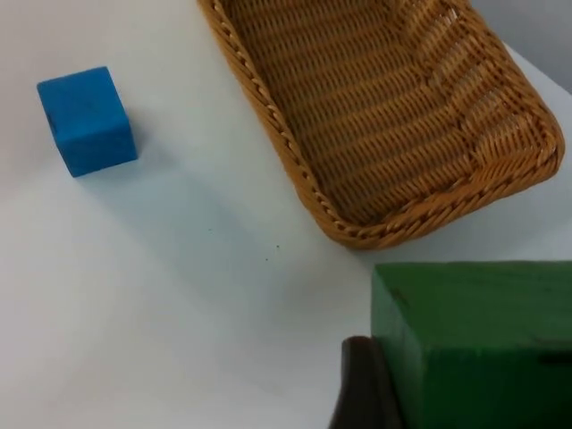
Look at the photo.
Query: If the arm drove the camera straight at either of the green cube near (475, 335) or the blue cube near (86, 115) at the same speed, which would leave less time to stop before impact?
[A] the green cube
[B] the blue cube
Result: [A] the green cube
Query: Which side of the blue cube near (86, 115), left or right in the image, would need padding to protect it from a sideways knock against the green cube near (475, 335)?
[A] right
[B] left
Result: [A] right
Query: If the green cube near (475, 335) were pushed directly toward the centre of the photo, which way would it move in the image, right or left?
[A] left
[B] right
Result: [A] left
Query: Would a student be correct in claiming the camera is closer to the green cube near (475, 335) than to the blue cube near (86, 115)?
[A] no
[B] yes
Result: [B] yes
